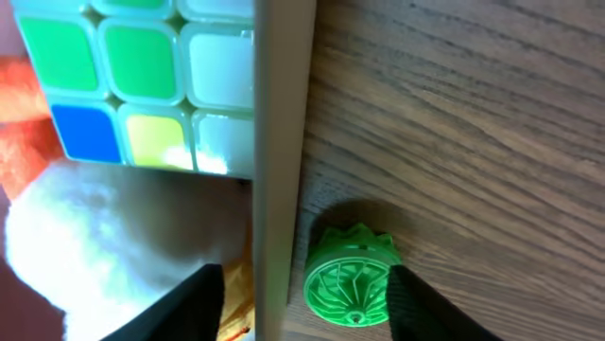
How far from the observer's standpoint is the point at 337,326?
0.659ft

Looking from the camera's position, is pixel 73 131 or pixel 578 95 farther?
pixel 578 95

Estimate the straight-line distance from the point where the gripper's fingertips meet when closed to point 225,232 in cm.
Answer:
3.6

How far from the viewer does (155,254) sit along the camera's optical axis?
4.01 inches

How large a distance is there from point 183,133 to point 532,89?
0.420 ft

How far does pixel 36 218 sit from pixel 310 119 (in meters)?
0.105

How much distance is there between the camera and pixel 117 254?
0.332ft

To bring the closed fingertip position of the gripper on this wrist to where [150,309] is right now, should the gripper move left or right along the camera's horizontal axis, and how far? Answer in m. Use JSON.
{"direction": "left", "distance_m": 0.032}

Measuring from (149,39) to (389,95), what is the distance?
0.293ft

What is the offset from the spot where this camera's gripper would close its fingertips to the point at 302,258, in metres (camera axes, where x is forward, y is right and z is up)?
(0.079, 0.001, -0.015)

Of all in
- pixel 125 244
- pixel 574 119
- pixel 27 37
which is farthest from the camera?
pixel 574 119

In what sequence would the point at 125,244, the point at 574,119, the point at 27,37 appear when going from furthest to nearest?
the point at 574,119, the point at 125,244, the point at 27,37

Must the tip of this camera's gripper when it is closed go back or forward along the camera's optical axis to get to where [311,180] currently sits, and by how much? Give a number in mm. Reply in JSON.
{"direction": "forward", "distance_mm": 53}

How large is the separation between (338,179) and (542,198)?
0.306 ft

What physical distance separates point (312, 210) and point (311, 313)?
8.2cm

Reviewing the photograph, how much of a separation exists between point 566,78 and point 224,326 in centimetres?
15.9

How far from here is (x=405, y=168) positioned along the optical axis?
0.139 m

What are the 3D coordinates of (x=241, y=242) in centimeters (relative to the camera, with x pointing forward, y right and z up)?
(11.9, -2.3, -2.8)

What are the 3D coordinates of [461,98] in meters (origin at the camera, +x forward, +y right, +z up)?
(0.122, 0.065, 0.028)

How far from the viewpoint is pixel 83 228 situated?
0.101 metres

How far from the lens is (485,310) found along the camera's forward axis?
7.05 inches

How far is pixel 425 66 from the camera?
4.63 inches

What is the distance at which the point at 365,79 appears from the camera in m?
0.122

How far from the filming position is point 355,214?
6.09 inches

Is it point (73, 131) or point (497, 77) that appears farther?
point (497, 77)

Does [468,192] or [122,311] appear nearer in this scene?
[122,311]

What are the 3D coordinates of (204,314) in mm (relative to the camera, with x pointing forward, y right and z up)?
(80, -25, -38)
